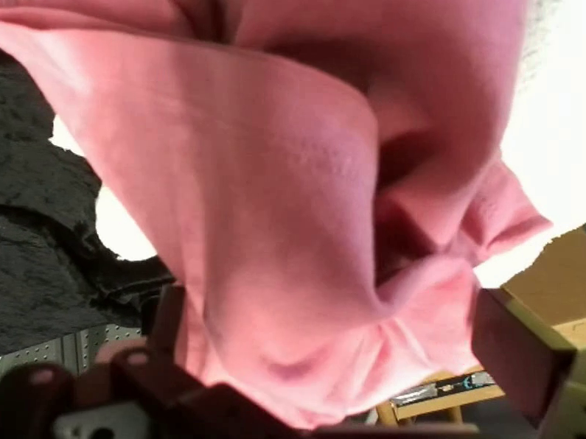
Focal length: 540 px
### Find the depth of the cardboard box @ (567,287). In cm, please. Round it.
About 76 cm

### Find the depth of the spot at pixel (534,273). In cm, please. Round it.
About 78 cm

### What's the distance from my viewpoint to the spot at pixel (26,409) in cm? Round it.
About 9 cm

